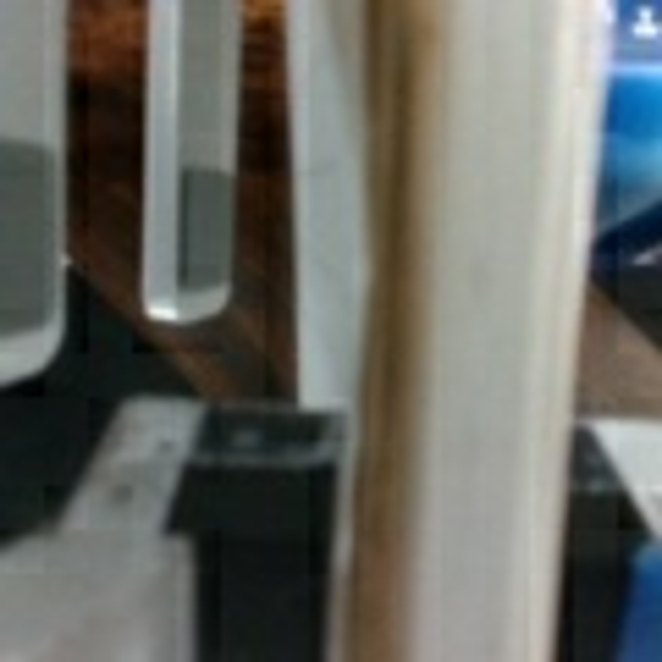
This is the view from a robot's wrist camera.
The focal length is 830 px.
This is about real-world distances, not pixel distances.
The segment joining point (x=135, y=118) and point (x=102, y=212) has a length of 2.2 inches.
The 3D distance between point (x=615, y=333) and point (x=140, y=118) comes to 8.3 inches.
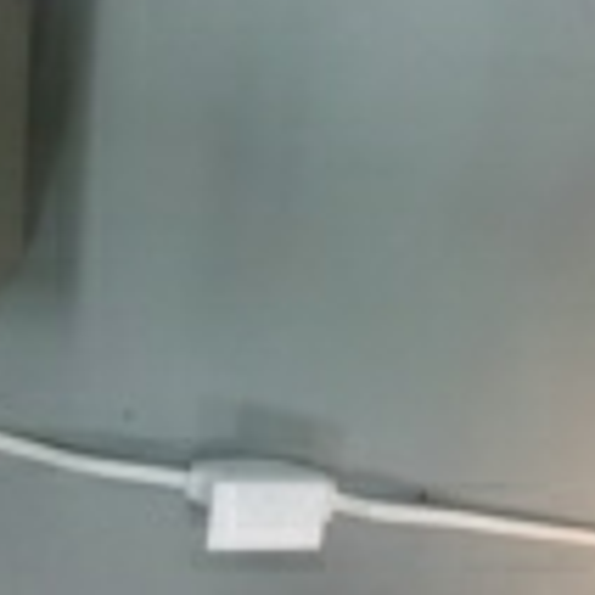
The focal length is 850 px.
The segment joining point (x=53, y=311) and point (x=418, y=81) has a length of 6.2 inches.
The 3D distance between point (x=131, y=36) and point (x=199, y=463) comes to 6.4 inches.
